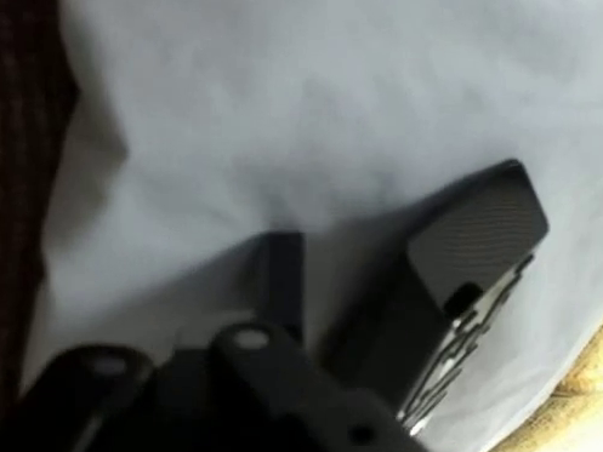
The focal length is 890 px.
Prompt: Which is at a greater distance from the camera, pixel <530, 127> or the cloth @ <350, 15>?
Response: pixel <530, 127>

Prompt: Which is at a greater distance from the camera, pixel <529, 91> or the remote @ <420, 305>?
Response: pixel <529, 91>

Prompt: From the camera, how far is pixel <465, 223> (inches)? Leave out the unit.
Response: 6.9

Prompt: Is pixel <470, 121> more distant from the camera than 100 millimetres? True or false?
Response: True

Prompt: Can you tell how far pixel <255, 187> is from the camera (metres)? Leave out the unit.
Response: 0.153

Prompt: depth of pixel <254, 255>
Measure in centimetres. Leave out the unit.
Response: 16.0

